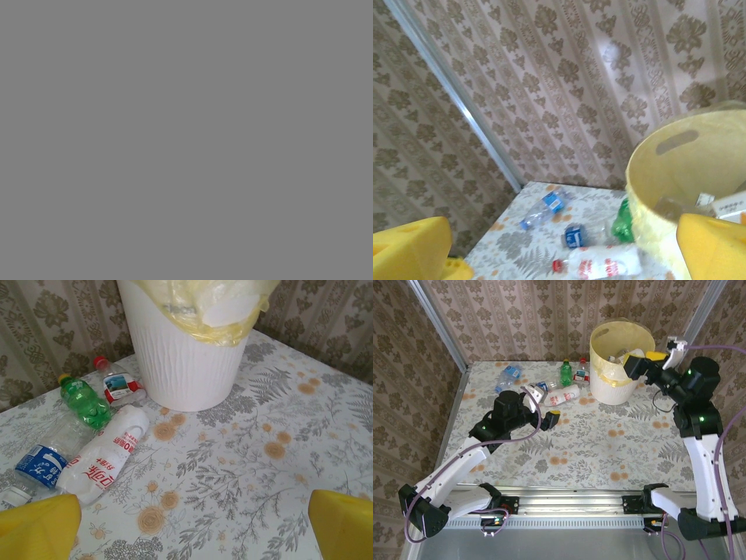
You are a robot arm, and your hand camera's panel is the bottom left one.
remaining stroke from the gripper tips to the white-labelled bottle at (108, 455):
24 centimetres
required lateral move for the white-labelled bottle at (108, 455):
left
